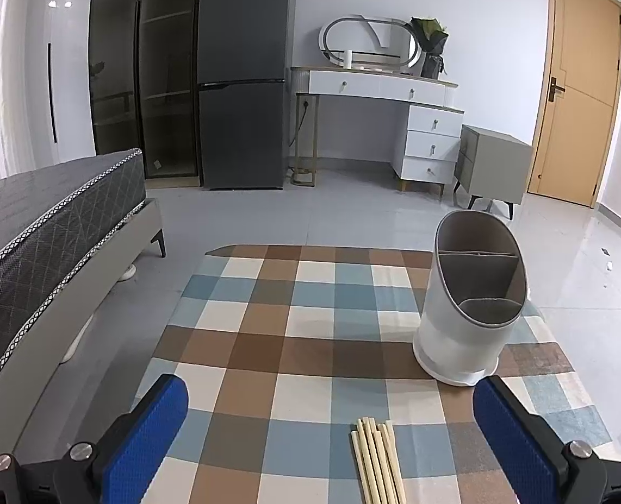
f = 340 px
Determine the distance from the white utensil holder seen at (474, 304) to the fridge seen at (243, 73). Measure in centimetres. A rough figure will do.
My estimate is 170 cm.

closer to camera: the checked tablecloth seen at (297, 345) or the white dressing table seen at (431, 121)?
Should be the checked tablecloth.

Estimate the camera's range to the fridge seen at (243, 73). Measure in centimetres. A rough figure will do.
It's 158 cm away.

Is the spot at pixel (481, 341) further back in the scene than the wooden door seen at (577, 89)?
nope

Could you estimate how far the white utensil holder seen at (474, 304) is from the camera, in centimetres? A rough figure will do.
Close to 31 cm.

